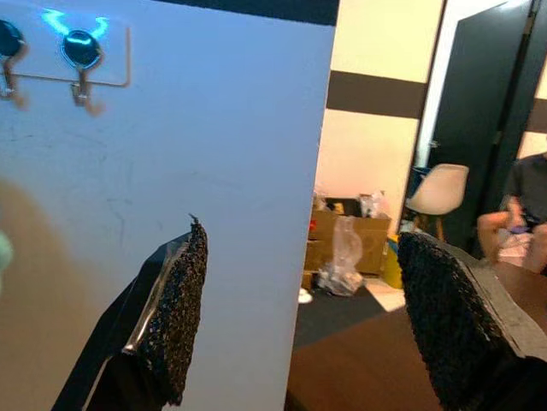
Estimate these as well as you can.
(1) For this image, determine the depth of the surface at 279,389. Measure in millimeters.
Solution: The camera is 328 millimeters from the surface at 279,389.
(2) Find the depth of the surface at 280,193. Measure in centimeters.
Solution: The camera is 27.6 centimeters from the surface at 280,193.
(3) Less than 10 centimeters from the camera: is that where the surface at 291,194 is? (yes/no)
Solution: No.
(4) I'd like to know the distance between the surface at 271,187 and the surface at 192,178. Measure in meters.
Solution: Roughly 0.060 meters in a straight line.
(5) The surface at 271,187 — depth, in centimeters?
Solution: 27.3 centimeters.
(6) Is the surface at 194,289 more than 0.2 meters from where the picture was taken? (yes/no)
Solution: No.
